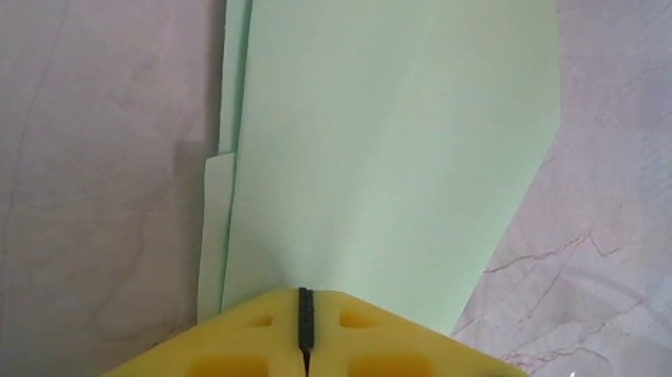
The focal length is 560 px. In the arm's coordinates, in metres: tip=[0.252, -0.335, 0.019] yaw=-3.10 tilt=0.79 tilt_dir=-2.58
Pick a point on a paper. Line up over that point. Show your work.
Paper: pixel (400, 121)
Going straight down, the gripper lands at: (290, 314)
Error right in the image ~ 0.027 m
Error up in the image ~ 0.032 m
Image right, in the arm's axes = (cos(yaw), sin(yaw)) = (cos(-3.10), sin(-3.10)) = (-0.999, -0.042)
Image up, in the arm's axes = (-sin(yaw), cos(yaw)) = (0.042, -0.999)
Move = error right * image right + error up * image up = 0.027 * (-0.999, -0.042) + 0.032 * (0.042, -0.999) = (-0.026, -0.033) m
New position = tip + move = (0.252, -0.335) + (-0.026, -0.033) = (0.226, -0.368) m
Length of the move = sqrt((-0.026)**2 + (-0.033)**2) = 0.042 m
Already lined up (within 0.02 m)? 0.042 >= 0.02, so no
